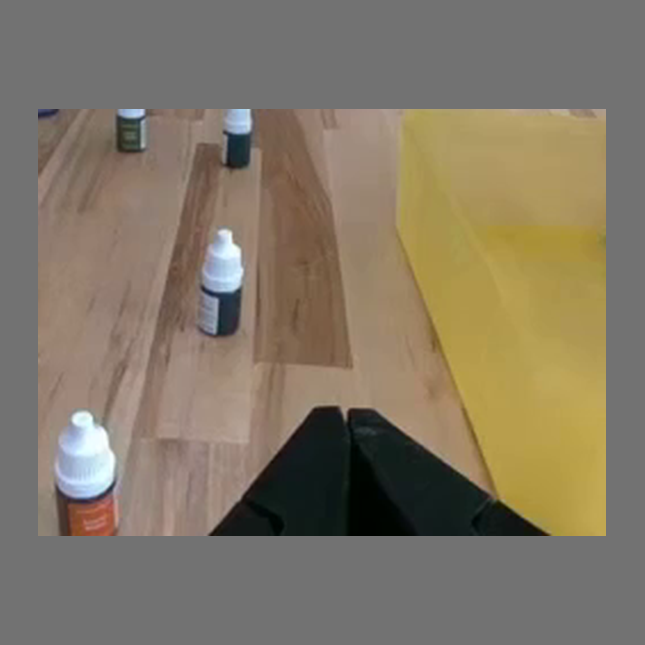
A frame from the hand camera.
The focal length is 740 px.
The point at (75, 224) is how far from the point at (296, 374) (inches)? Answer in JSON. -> {"value_in": 6.6}
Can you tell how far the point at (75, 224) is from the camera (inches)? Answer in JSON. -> {"value_in": 15.7}
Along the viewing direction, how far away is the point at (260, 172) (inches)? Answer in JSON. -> {"value_in": 19.1}
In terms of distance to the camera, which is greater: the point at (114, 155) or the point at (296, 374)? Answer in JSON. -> {"value": "point at (114, 155)"}
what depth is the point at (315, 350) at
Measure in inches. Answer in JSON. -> {"value_in": 13.3}
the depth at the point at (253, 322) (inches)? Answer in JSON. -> {"value_in": 13.7}
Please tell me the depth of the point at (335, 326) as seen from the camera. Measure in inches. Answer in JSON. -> {"value_in": 13.9}
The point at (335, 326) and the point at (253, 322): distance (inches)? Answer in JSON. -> {"value_in": 1.5}
